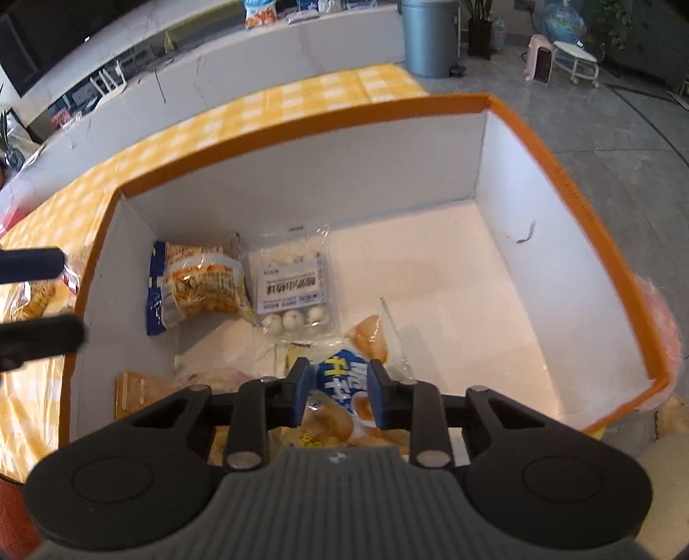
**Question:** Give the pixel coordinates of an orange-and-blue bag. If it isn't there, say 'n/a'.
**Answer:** (194, 284)

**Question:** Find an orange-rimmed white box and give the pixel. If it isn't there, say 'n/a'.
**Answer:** (573, 190)

